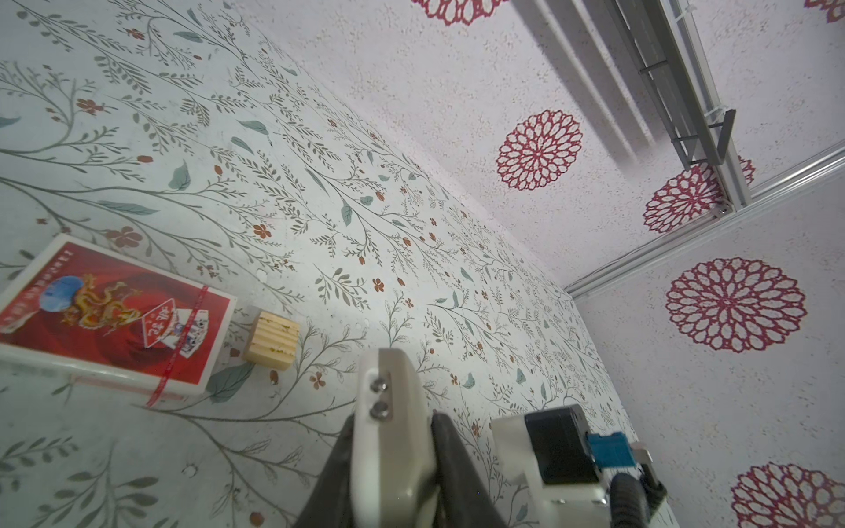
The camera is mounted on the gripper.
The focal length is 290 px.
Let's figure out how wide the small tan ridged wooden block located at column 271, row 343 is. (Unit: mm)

31 mm

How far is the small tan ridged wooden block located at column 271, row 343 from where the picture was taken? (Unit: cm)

19.9 cm

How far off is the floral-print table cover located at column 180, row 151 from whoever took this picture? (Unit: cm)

24.5 cm

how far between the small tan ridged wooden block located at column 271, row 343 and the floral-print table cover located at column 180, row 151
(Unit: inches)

6.8 in

